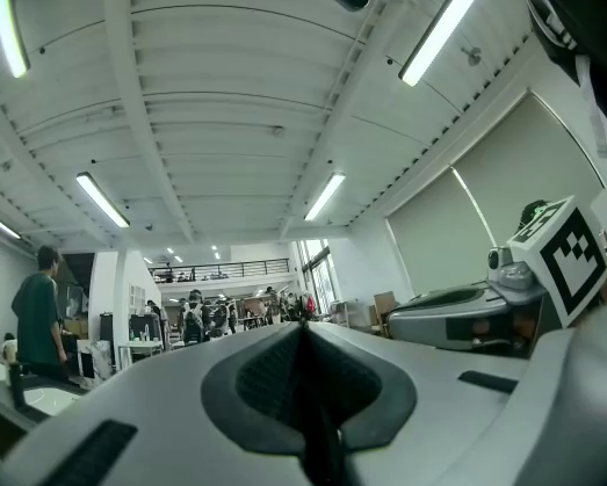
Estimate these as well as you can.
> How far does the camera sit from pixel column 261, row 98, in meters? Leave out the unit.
1.494
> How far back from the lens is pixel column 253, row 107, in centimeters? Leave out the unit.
157.4
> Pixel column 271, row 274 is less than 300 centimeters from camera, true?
No.
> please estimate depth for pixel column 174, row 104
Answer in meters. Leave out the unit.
1.261
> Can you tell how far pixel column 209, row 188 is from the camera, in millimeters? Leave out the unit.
2577
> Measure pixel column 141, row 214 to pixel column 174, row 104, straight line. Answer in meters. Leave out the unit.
2.365
